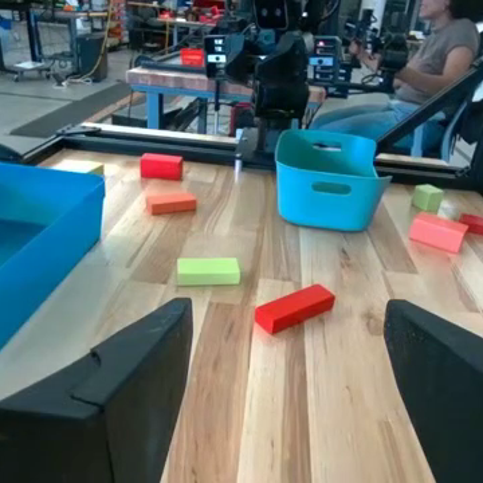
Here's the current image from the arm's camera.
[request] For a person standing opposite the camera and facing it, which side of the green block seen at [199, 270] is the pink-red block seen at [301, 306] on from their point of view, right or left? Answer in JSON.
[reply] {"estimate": "left"}
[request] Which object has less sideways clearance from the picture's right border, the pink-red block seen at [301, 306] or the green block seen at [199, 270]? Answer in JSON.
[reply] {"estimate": "the pink-red block"}
